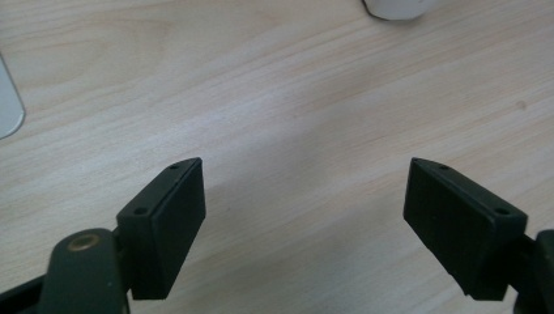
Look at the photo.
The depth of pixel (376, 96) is 146 mm.
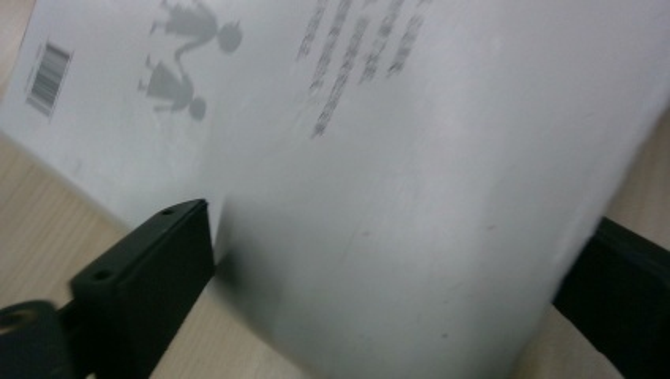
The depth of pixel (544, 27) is 72 mm.
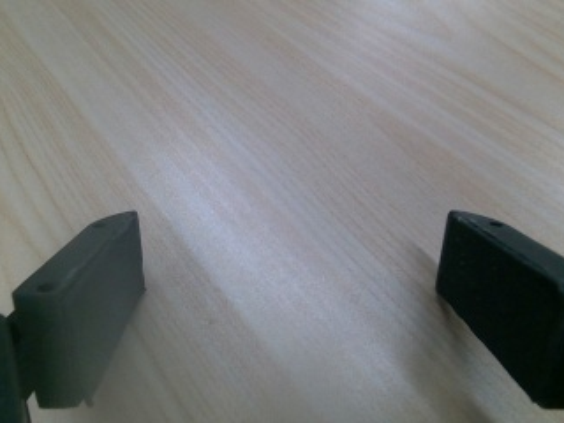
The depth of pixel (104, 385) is 90 mm.
